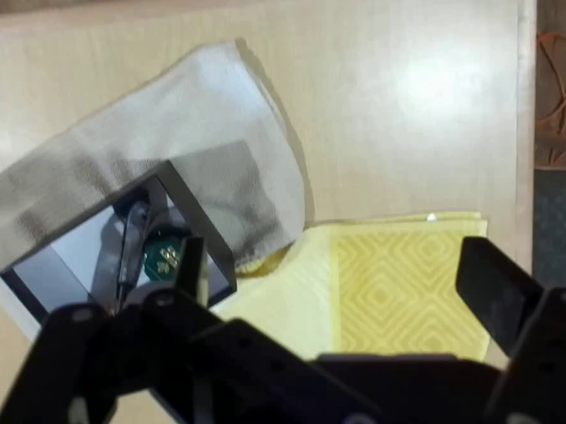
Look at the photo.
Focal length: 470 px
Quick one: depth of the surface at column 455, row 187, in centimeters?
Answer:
50.9
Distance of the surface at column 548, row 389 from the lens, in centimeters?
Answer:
8.3
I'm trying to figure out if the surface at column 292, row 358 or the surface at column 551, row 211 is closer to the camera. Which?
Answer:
surface at column 292, row 358
